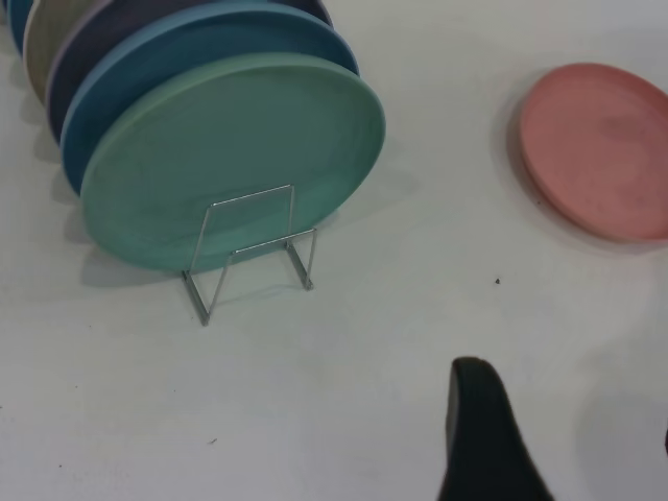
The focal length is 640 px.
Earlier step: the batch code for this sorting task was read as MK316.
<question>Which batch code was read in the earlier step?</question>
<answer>The batch code was MK316.</answer>
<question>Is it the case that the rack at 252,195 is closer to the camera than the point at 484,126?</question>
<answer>yes</answer>
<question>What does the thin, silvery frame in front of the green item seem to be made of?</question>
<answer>Metal wire</answer>
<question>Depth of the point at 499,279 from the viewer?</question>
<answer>54.5cm</answer>
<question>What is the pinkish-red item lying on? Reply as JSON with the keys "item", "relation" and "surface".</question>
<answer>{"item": "pinkish-red item", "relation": "on", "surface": "white surface"}</answer>
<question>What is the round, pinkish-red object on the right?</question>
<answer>It is a plate.</answer>
